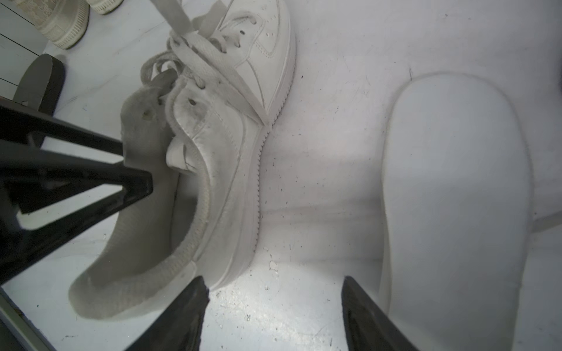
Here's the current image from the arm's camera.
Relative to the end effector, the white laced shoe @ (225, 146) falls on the left.
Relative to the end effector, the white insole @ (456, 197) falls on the right.
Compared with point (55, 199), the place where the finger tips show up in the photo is lower.
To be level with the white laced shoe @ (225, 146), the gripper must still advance 6.0 cm.
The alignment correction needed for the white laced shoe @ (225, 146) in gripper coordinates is 3.3 cm to the left and 4.6 cm up.
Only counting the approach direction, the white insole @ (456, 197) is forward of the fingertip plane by 6.1 cm.
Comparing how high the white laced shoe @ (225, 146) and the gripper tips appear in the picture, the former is higher.
